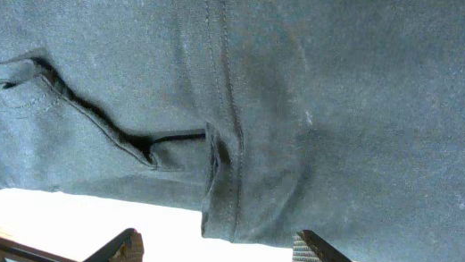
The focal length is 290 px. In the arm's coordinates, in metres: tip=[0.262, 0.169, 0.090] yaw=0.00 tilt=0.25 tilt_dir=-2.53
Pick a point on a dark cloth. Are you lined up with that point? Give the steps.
Dark cloth: at (282, 103)
Spot straight below the gripper: (245, 133)
Offset right in the image ≈ 0.017 m
Offset up in the image ≈ 0.019 m
Image right, in the arm's axes = (cos(yaw), sin(yaw)) = (cos(0.00), sin(0.00)) = (1.000, 0.000)
Image up, in the arm's axes = (-sin(yaw), cos(yaw)) = (0.000, 1.000)
Move = offset right × image right + offset up × image up = 0.017 × (1.000, 0.000) + 0.019 × (0.000, 1.000) = (0.017, 0.019) m
Target = tip + move = (0.262, 0.169) + (0.017, 0.019) = (0.279, 0.188) m
Length of the move = √(0.017² + 0.019²) = 0.025 m
Lined up (within 0.02 m)? 0.025 ≥ 0.02, so no
